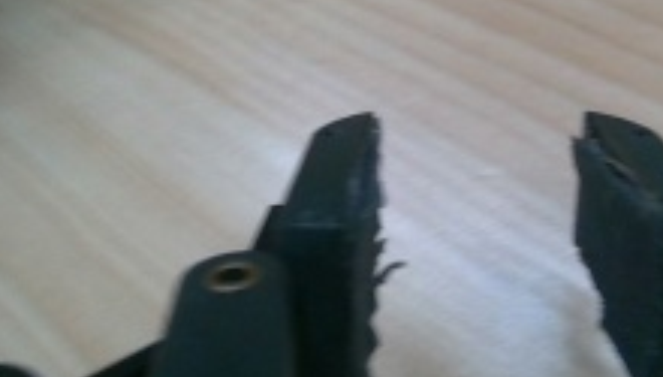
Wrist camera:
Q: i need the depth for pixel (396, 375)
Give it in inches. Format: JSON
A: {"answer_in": 5.3}
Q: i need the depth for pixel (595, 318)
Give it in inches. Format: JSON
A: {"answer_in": 5.0}
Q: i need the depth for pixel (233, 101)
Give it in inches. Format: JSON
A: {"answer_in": 7.0}
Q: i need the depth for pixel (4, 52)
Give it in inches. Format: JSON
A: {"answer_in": 8.3}
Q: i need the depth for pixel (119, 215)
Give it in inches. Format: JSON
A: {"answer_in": 6.7}
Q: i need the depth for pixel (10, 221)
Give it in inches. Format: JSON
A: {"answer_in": 7.0}
